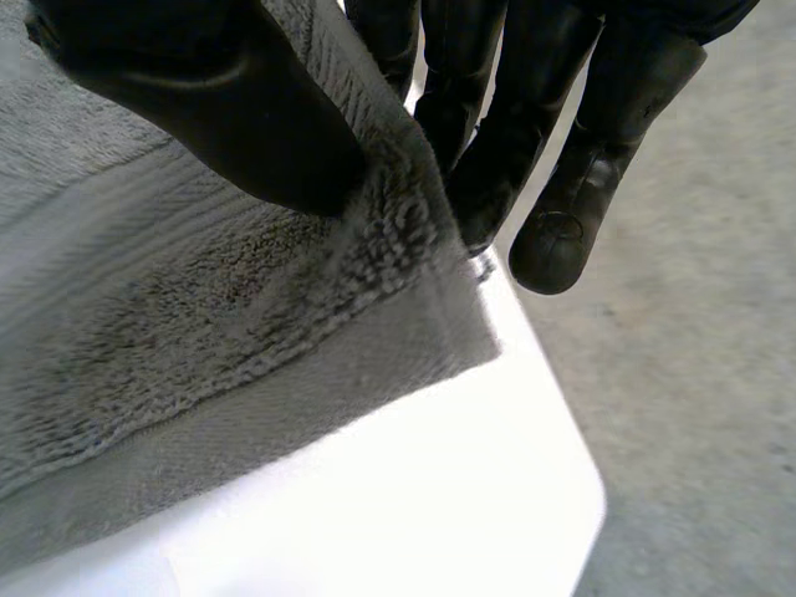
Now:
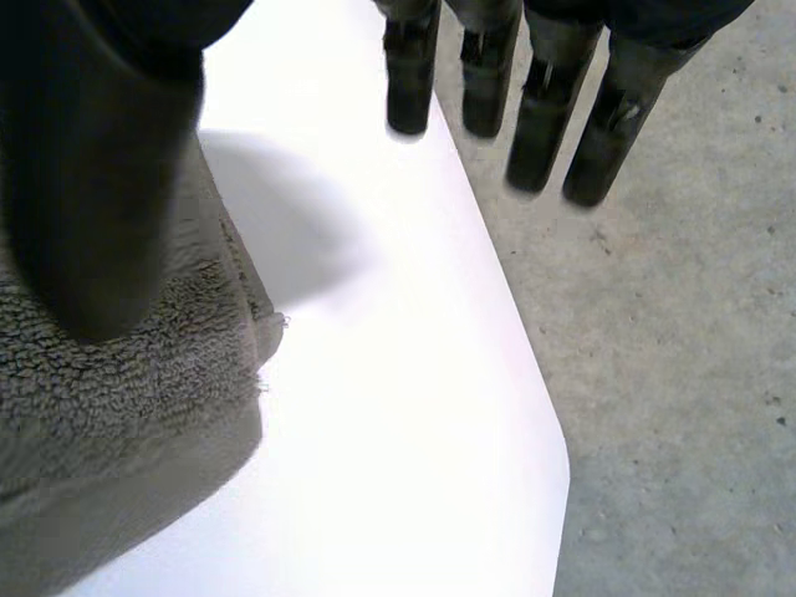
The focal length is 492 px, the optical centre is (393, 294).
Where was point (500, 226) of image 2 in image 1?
[533, 306]
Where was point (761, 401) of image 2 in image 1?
[767, 450]
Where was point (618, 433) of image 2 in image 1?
[648, 477]
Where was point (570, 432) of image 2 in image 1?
[607, 475]
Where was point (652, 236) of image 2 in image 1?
[654, 312]
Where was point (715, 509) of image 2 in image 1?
[744, 548]
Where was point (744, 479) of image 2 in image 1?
[765, 521]
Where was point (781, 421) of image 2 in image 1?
[788, 468]
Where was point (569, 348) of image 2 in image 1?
[598, 404]
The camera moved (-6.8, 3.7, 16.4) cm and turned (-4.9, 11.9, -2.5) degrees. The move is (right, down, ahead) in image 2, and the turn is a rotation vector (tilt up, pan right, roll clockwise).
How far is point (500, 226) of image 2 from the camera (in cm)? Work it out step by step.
Match in image 1: (533, 306)
Lens distortion: small
With the camera's turn undone = (533, 306) rotated by (4.9, -11.9, 2.5) degrees = (428, 268)
Disparity in x = 428 - 500 = -72 px
Pixels from centre = 428 - 393 = 35 px
Depth = (focal length × move right - pixels from centre × move ahead) / disparity = (492 × (-6.8) - 35 × 16.4) / (-72) = (-3345.6 - 574) / (-72) = -3919.6 / (-72) = 54.4 cm
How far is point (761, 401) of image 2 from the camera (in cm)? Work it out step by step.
Match in image 1: (767, 450)
Lens distortion: small
With the camera's turn undone = (767, 450) rotated by (4.9, -11.9, 2.5) degrees = (615, 401)
Disparity in x = 615 - 761 = -146 px
Pixels from centre = 615 - 393 = 222 px
Depth = (focal length × move right - pixels from centre × move ahead) / disparity = (492 × (-6.8) - 222 × 16.4) / (-146) = (-3345.6 - 3640.8) / (-146) = -6986.4 / (-146) = 47.9 cm
